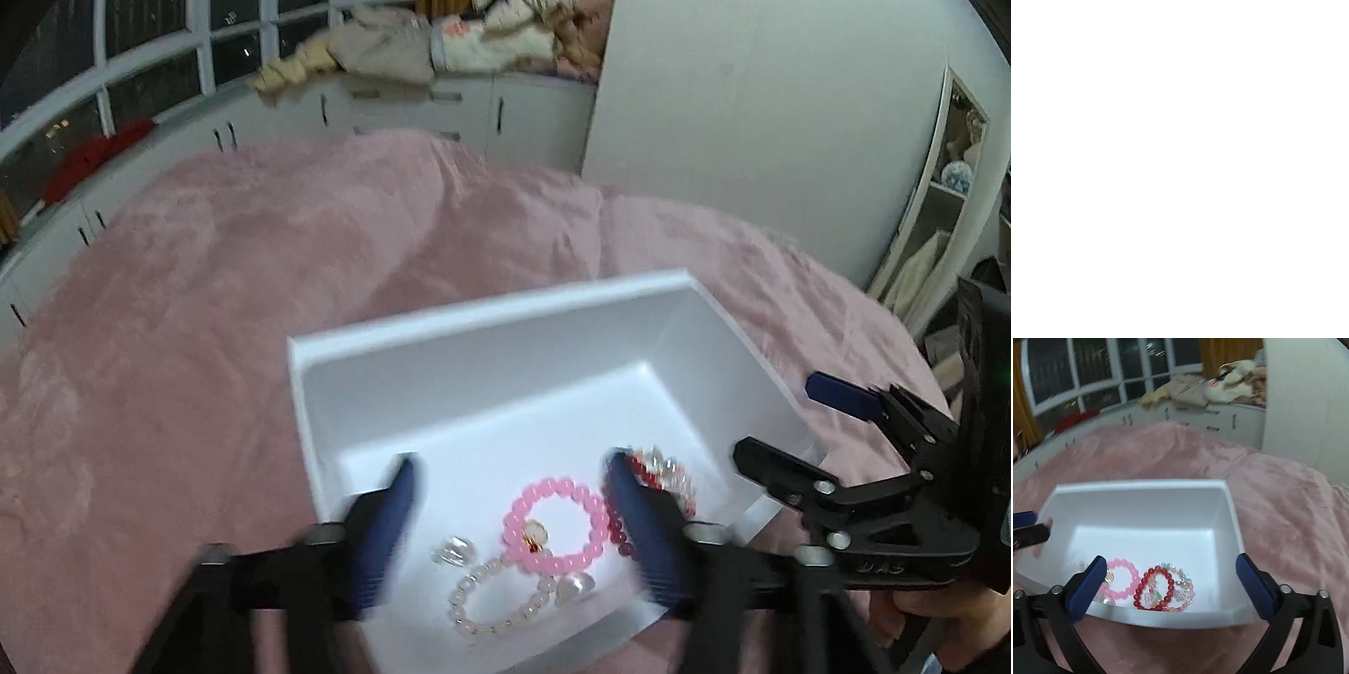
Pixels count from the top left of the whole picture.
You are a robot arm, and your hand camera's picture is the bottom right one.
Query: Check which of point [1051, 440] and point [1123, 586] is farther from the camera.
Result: point [1051, 440]
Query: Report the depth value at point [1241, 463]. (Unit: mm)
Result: 411
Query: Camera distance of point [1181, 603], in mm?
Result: 191
